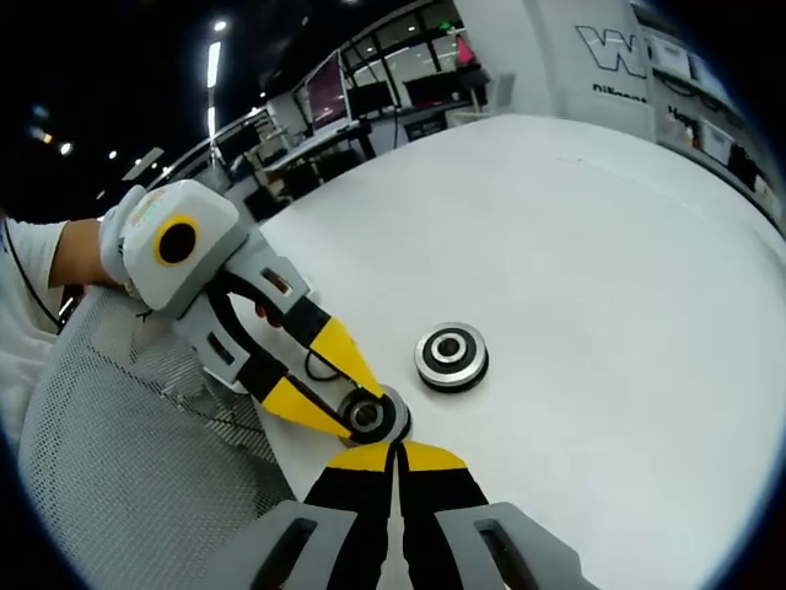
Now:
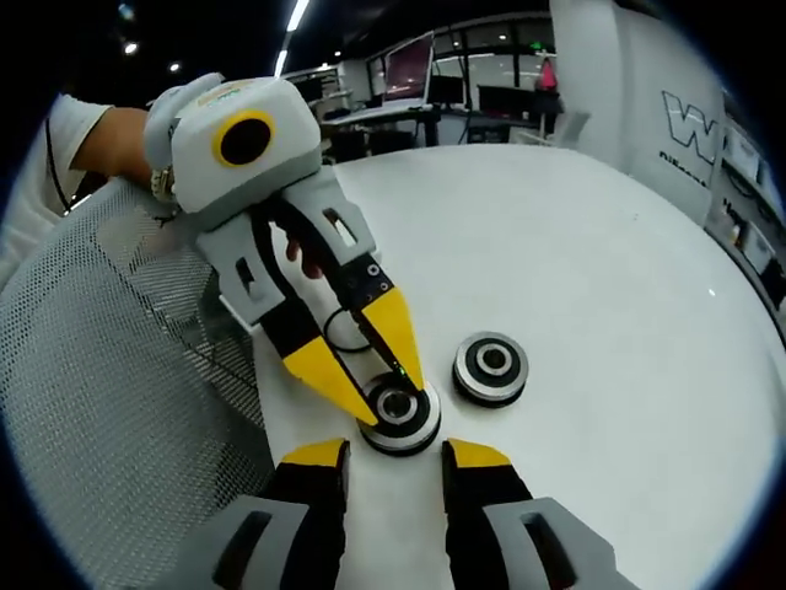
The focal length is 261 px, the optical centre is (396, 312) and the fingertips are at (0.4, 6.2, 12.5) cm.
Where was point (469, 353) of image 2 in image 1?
[425, 349]
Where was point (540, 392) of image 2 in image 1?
[505, 364]
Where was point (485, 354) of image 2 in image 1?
[439, 346]
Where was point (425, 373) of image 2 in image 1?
[384, 380]
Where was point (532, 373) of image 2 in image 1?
[494, 348]
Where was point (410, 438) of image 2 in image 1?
[385, 440]
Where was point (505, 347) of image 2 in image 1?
[458, 333]
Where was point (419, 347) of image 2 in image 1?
[369, 360]
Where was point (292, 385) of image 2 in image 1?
[284, 423]
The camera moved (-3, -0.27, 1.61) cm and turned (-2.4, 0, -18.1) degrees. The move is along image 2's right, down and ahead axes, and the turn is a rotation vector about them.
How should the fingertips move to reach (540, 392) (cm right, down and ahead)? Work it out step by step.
Match in image 1: (505, 364)
Lens distortion: too large to triangulate
Depth by eye ~ 13.3 cm
Right of the camera ~ 8.6 cm
Down from the camera ~ 4.8 cm
From the fingertips = (right, down, depth) - fingertips = (8.6, 4.8, 13.3) - (0.4, 6.2, 12.5) = (8.2, -1.4, 0.8) cm
Would the fingertips close on that exact spot? no
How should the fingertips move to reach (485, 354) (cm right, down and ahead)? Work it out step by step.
Match in image 1: (439, 346)
Lens distortion: too large to triangulate
Depth by eye ~ 13.2 cm
Right of the camera ~ 4.8 cm
Down from the camera ~ 2.3 cm
From the fingertips = (right, down, depth) - fingertips = (4.8, 2.3, 13.2) - (0.4, 6.2, 12.5) = (4.4, -3.9, 0.7) cm
Would the fingertips close on that exact spot? no
